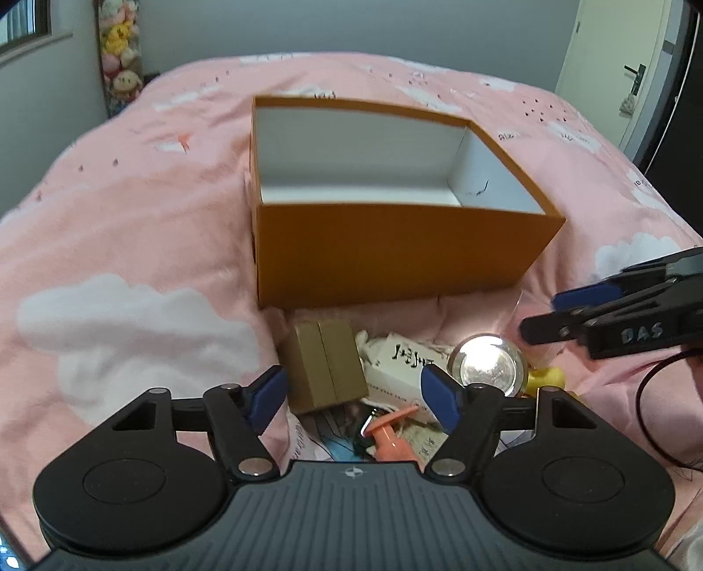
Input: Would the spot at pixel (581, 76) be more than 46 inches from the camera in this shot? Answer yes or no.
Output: Yes.
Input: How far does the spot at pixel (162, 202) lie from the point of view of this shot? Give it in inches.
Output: 10.6 inches.
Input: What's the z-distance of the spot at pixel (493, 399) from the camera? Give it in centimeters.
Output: 8.7 centimeters.
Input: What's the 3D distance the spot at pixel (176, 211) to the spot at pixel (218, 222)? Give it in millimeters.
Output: 41 millimeters.
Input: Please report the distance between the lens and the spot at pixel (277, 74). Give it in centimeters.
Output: 56.7 centimeters.
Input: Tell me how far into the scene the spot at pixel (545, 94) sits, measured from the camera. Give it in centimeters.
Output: 88.5 centimeters.
